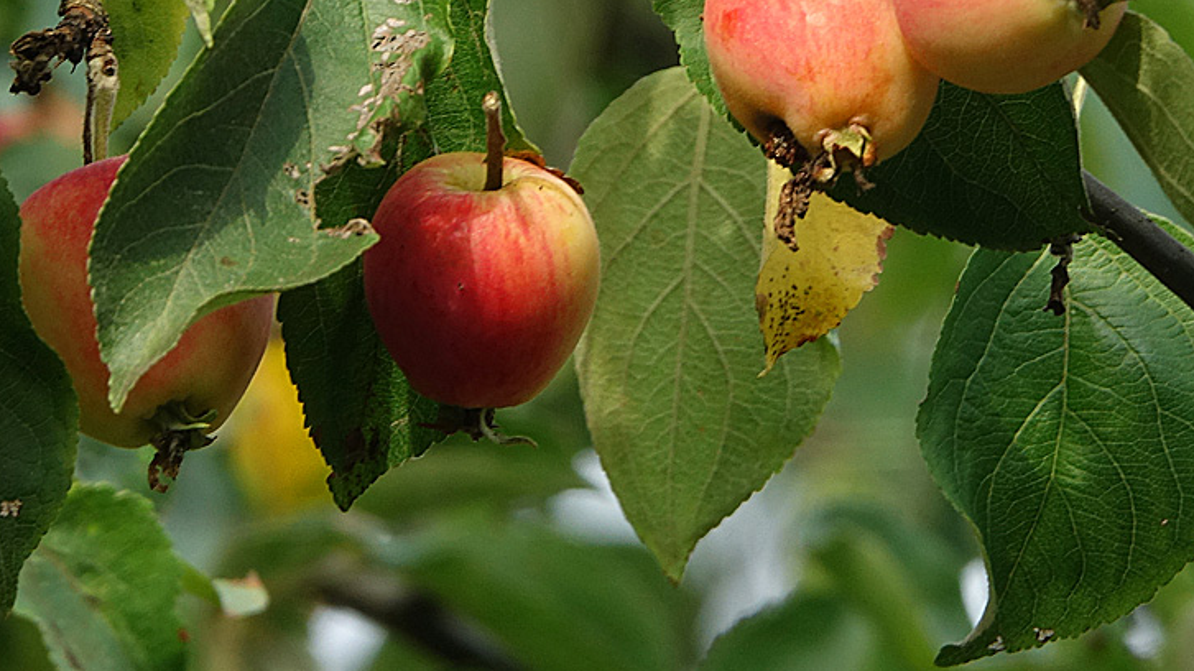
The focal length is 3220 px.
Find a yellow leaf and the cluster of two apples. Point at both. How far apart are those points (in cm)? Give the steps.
Yellow leaf: pixel (814, 270), depth ≈ 52.7 cm
Cluster of two apples: pixel (915, 9), depth ≈ 45.9 cm
Difference across the image ≈ 4.1 cm
Depth difference = 52.7 − 45.9 = 6.8 cm
Total distance = √(difference across the image² + depth difference²) = √(4.1² + 6.8²) = 7.9 cm
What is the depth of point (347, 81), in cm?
47.2
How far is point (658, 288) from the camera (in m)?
0.567
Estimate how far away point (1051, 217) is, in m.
0.499
